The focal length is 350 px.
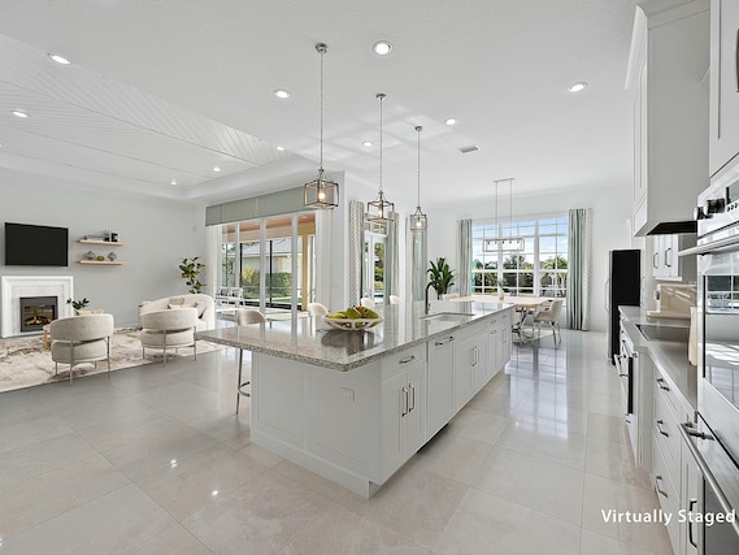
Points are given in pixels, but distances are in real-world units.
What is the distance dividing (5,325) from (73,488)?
21.8 feet

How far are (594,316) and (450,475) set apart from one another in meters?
6.83

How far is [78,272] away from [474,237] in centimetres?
912

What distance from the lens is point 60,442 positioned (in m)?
2.63

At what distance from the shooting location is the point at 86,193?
300 inches

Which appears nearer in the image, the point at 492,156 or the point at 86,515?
the point at 86,515

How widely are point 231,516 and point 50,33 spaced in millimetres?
3522

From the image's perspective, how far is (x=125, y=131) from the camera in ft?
16.5

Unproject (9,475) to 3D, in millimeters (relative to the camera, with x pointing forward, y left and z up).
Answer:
(2200, 2254, -1239)

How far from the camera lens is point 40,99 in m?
4.08

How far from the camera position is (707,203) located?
3.24 ft

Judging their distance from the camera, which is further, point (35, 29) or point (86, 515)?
point (35, 29)

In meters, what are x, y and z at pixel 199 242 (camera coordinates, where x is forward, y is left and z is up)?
(9.36, 4.54, 0.93)

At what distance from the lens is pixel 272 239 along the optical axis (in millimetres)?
8171

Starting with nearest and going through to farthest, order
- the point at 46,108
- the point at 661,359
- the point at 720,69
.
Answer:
the point at 720,69, the point at 661,359, the point at 46,108

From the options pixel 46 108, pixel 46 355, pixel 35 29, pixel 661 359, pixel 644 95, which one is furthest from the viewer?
pixel 46 355

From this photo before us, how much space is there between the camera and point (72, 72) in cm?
351

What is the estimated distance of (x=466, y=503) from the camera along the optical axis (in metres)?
1.94

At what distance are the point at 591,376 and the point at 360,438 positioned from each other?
140 inches

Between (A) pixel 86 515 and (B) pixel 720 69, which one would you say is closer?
(B) pixel 720 69

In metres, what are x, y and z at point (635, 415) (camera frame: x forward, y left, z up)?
(2.13, -1.63, -0.84)

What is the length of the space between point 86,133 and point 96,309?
3911 millimetres

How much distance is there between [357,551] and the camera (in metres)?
1.61
